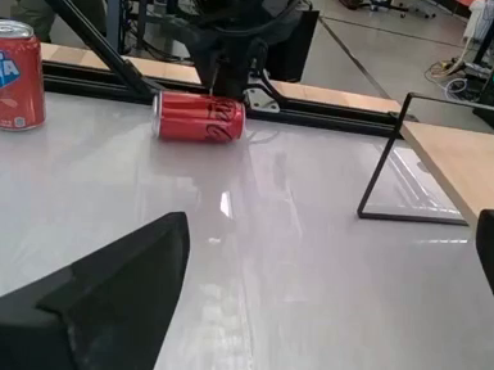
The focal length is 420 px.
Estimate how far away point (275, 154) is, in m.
0.633
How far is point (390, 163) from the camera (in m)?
0.703
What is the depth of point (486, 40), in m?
3.724
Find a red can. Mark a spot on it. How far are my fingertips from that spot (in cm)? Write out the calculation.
Where the fingertips would meet: at (336, 234), depth ≈ 10.9 cm
Red can: at (5, 41), depth ≈ 46.1 cm
Ahead = object depth − fingertip depth = 46.1 − 10.9 = 35.2 cm
Right of the fingertips ≈ -33.4 cm
Down from the fingertips ≈ -15.4 cm
Straight-line distance = √(ahead² + right² + down²) = √(35.2² + (-33.4)² + (-15.4)²) = 50.9 cm
